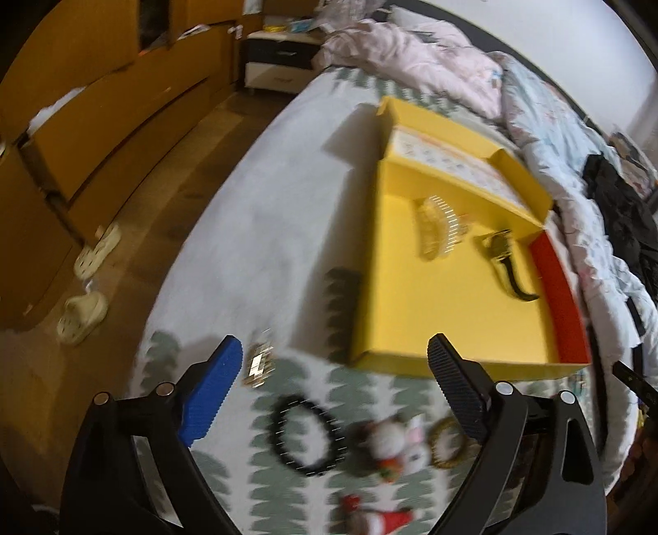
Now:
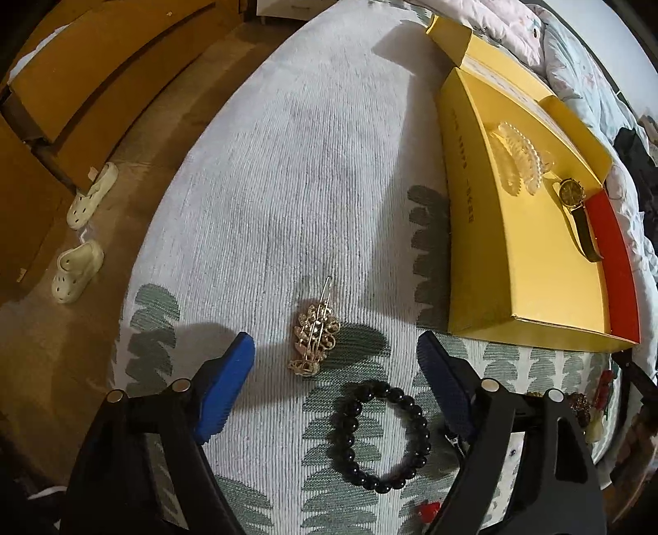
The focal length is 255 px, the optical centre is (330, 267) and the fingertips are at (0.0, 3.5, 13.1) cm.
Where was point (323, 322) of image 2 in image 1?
[266, 356]
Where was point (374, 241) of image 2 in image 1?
[299, 307]
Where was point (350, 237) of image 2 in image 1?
[284, 304]
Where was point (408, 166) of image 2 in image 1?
[328, 254]
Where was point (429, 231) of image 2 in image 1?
[342, 298]
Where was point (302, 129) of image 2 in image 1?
[259, 230]
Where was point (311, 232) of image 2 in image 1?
[260, 301]
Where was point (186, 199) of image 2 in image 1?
[184, 277]
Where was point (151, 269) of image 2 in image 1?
[161, 319]
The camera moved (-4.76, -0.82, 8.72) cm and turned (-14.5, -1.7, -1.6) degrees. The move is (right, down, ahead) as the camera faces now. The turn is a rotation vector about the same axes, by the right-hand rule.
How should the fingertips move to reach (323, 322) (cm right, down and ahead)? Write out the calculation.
Same point in image 1: (266, 356)
Lens distortion: too large to triangulate
Depth ≈ 13.2 cm
Right of the camera = (x − centre x) × depth ÷ focal length = (323 − 330) × 13.2 ÷ 255 = -0.4 cm
Down from the camera = (y − centre y) × depth ÷ focal length = (322 − 267) × 13.2 ÷ 255 = 2.8 cm
From the fingertips = (right, down, depth) − fingertips = (-0.4, 2.8, 13.2) − (0.0, 3.5, 13.1) = (-0.4, -0.7, 0.1) cm
Between the fingers? yes
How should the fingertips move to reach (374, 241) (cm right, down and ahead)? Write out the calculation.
Same point in image 1: (299, 307)
Lens distortion: small
With the camera's turn undone = (299, 307) rotated by (14.5, 1.7, 1.6) degrees = (307, 241)
Parallax in x = 307 − 374 = -67 px
Pixels from centre = 307 − 330 = -23 px
Depth = (focal length × move right − pixels from centre × move ahead) ÷ parallax = (255 × (-4.76) − (-23) × 8.72) ÷ (-67) = (-1213.8 − (-200.56)) ÷ (-67) = -1013.24 ÷ (-67) = 15.1 cm
Right of the camera = (x − centre x) × depth ÷ focal length = (374 − 330) × 15.1 ÷ 255 = 2.6 cm
Down from the camera = (y − centre y) × depth ÷ focal length = (241 − 267) × 15.1 ÷ 255 = -1.5 cm
From the fingertips = (right, down, depth) − fingertips = (2.6, -1.5, 15.1) − (0.0, 3.5, 13.1) = (2.6, -5.0, 2.0) cm
Between the fingers? no
